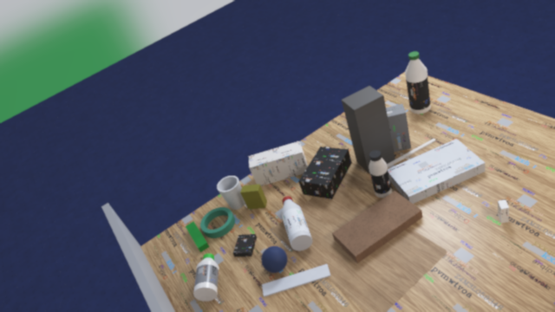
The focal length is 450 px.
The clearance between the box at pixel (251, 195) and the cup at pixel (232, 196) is 0.8 cm.
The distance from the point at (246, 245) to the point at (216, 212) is 18.8 cm.
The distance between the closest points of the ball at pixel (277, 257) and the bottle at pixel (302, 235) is 2.3 cm.
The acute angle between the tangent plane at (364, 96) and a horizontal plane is 0 degrees.
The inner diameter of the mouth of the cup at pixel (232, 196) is 6.0 cm.
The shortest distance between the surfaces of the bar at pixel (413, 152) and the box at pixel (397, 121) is 1.5 cm.
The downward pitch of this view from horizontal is 37 degrees.
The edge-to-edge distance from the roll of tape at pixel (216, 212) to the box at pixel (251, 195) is 4.8 cm.
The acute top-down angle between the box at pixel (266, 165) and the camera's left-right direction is 6 degrees.
